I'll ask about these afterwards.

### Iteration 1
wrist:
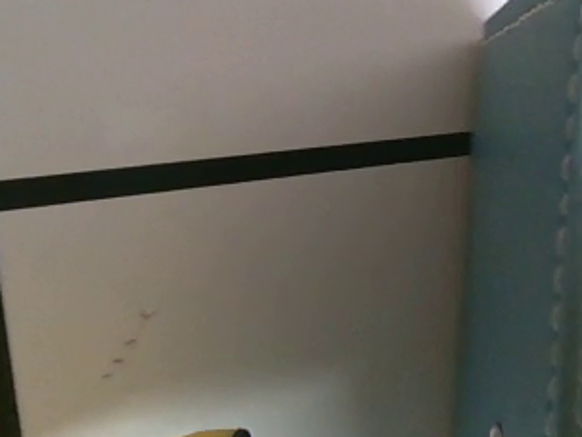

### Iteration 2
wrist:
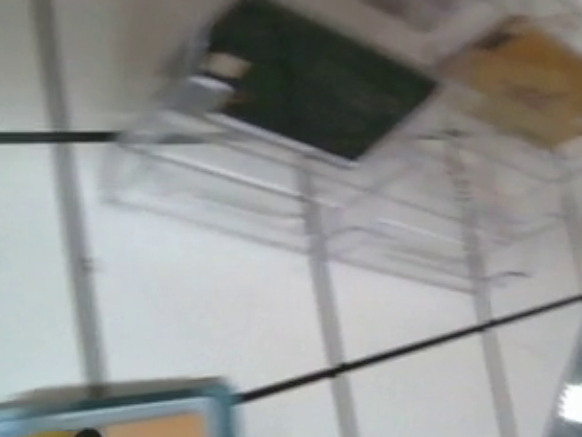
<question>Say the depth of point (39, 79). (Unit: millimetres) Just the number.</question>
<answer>263</answer>
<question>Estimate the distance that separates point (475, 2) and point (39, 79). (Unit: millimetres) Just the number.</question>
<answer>156</answer>
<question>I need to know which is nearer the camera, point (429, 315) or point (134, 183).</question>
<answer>point (134, 183)</answer>
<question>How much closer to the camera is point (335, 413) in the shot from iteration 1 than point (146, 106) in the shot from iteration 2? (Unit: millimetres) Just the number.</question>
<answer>160</answer>
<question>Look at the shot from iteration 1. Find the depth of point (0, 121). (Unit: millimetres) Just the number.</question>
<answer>101</answer>
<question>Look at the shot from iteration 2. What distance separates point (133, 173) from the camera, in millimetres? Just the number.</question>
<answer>276</answer>
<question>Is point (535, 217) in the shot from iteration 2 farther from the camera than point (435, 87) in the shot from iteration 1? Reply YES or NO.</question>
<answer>YES</answer>
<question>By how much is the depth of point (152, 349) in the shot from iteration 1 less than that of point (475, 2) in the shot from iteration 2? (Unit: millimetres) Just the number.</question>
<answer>161</answer>
